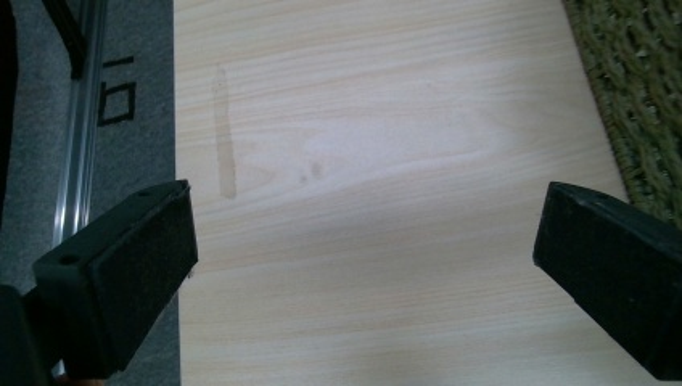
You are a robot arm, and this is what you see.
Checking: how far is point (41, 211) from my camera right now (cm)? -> 91.8 centimetres
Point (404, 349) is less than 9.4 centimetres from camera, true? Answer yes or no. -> no
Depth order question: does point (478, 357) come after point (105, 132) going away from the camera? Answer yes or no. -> no
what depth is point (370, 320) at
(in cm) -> 17.4 centimetres
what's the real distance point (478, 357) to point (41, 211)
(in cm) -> 114.4 centimetres
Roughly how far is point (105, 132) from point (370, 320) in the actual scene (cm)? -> 103.7 centimetres
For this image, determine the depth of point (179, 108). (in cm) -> 21.6 centimetres
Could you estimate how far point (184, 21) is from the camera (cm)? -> 23.2 centimetres
